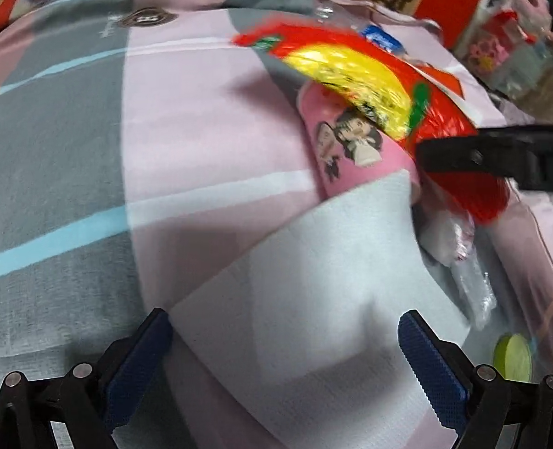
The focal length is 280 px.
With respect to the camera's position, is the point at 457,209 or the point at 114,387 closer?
the point at 114,387

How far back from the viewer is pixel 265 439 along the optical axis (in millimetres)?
95

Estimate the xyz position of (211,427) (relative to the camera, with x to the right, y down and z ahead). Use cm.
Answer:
(-2.8, 8.4, 9.3)

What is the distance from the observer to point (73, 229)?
0.398 feet

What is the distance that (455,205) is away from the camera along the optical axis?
0.469 feet

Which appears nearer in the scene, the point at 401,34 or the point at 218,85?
the point at 218,85

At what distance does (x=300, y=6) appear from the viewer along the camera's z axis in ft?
1.136

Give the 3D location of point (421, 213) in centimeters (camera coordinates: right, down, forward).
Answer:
(9.7, -0.8, 17.1)

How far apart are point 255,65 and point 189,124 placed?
0.115 metres

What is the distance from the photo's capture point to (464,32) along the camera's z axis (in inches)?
20.47

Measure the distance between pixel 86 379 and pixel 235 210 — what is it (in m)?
0.112

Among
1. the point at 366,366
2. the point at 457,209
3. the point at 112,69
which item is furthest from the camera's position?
the point at 112,69

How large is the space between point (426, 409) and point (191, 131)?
224 mm

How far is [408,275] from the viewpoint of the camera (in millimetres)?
153

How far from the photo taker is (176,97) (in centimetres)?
19.0

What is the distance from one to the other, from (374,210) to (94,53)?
303 mm

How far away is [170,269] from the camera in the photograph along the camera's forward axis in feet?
0.411

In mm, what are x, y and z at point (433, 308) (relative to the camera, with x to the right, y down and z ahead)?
(98, 52, 150)

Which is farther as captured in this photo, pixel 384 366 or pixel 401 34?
pixel 401 34

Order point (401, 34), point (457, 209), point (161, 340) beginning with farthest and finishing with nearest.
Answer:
point (401, 34), point (457, 209), point (161, 340)

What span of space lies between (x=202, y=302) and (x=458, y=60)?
2.896ft

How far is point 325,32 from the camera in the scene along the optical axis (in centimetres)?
14.5

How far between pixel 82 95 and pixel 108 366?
21.3 centimetres
